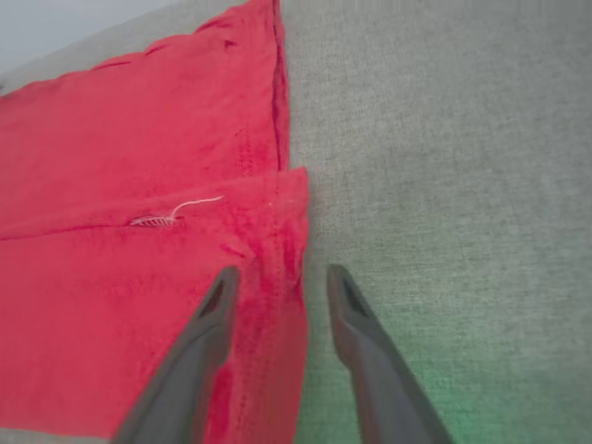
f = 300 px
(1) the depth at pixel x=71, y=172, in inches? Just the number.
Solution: 6.6
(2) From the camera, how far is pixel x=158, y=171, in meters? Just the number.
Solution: 0.154
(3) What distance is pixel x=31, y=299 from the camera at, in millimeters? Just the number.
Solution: 143
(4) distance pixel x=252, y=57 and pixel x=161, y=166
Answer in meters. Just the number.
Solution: 0.082
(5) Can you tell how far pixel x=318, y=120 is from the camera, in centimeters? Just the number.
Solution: 16.0
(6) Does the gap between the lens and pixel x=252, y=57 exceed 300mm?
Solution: no
